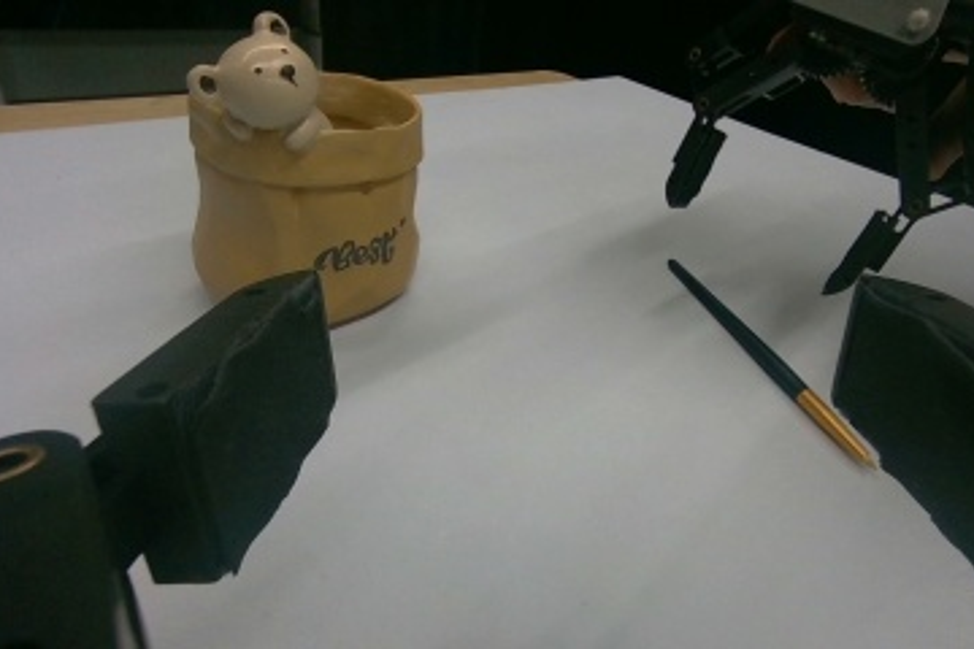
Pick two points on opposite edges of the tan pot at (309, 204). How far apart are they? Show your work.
Real span ≈ 7.4 cm
Edge pixels: (196, 169), (418, 169)
Apparent span = 418 − 196 = 222 px
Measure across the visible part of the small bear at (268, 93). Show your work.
Real span ≈ 2.8 cm
Edge pixels: (236, 120), (311, 58)
Apparent span = √((311 − 236)² + (120 − 58)²) = 97 px
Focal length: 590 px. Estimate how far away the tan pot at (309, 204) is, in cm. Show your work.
Distance from the camera = focal length × real span ÷ apparent span = 590 × 7.4 ÷ 222 = 19.7 cm
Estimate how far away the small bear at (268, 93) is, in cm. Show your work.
Distance from the camera = focal length × real span ÷ apparent span = 590 × 2.8 ÷ 97 = 17.0 cm
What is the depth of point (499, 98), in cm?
53.7
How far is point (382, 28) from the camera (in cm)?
224.8
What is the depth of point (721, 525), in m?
0.18
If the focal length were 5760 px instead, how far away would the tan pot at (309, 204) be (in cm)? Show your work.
Distance from the camera = focal length × real span ÷ apparent span = 5760 × 7.4 ÷ 222 = 192.0 cm
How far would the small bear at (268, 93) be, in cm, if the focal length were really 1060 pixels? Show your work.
Distance from the camera = focal length × real span ÷ apparent span = 1060 × 2.8 ÷ 97 = 30.6 cm
